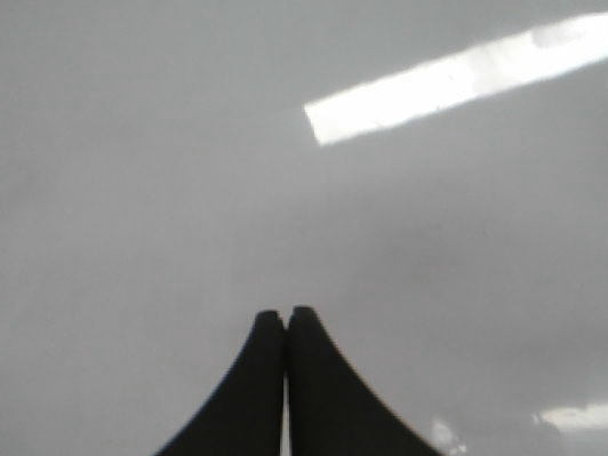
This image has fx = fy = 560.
So is the spot at (278,288) further from the camera than 18 cm, would you say? Yes or no? yes
Looking at this photo, what's the depth of the spot at (173,430)? approximately 29.2 cm
How much farther from the camera is the spot at (350,216) than the spot at (180,436)? approximately 20.7 cm
Find the distance between the spot at (372,329) and the camera. approximately 27.1 cm
